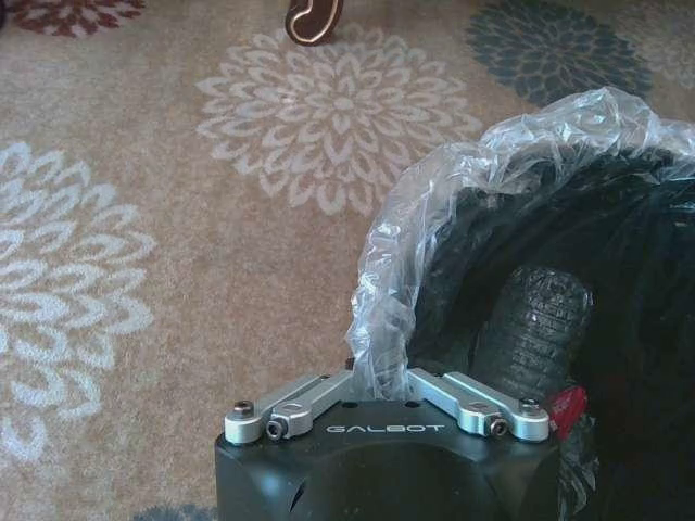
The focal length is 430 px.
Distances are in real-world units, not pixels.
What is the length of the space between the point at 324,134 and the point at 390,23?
13.41 inches

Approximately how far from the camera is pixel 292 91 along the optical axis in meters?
0.699

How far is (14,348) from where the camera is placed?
1.478 feet

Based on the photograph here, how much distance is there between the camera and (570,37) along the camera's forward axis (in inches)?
35.00

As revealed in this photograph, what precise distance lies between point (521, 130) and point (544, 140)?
0.036 ft

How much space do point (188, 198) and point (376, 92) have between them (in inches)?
14.34

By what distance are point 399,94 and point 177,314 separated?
1.667 feet

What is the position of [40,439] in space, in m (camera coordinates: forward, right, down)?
(0.414, -0.301, 0.169)

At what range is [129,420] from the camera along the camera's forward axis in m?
0.432

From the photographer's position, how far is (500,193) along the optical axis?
182 millimetres

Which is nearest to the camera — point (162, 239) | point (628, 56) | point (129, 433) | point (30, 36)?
point (129, 433)

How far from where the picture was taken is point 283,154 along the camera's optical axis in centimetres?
63.1

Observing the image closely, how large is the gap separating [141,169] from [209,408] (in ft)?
1.126

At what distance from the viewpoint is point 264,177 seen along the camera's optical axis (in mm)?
605

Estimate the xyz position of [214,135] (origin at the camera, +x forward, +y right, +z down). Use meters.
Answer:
(0.633, -0.200, -0.195)

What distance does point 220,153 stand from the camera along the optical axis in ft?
2.023

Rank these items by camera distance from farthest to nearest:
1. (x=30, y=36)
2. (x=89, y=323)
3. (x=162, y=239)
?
(x=30, y=36) → (x=162, y=239) → (x=89, y=323)

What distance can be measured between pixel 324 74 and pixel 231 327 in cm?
47.4

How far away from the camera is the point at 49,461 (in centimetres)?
40.5

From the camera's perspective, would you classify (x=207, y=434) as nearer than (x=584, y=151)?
No

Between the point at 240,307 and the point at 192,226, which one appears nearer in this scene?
the point at 240,307

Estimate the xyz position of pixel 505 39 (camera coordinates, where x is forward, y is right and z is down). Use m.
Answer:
(0.854, 0.314, -0.457)

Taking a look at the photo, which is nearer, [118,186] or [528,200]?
[528,200]
